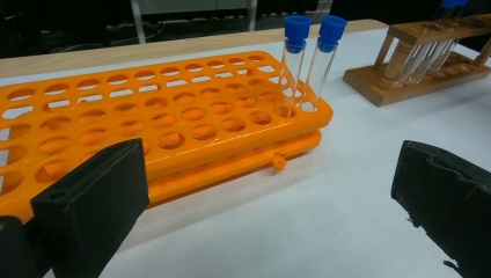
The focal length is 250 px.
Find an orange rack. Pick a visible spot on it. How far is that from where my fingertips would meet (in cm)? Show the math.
Where the fingertips would meet: pixel (267, 156), depth: about 11.4 cm
Orange rack: pixel (144, 122), depth: about 17.8 cm
Ahead = object depth - fingertip depth = 17.8 - 11.4 = 6.4 cm
Right of the fingertips: about -8.1 cm
Down from the fingertips: about -2.0 cm
Total distance = sqrt(ahead^2 + right^2 + down^2) = sqrt(6.4^2 + (-8.1)^2 + (-2.0)^2) = 10.5 cm
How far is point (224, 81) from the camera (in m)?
0.226
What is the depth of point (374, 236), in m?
0.181
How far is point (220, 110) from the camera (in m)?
0.204
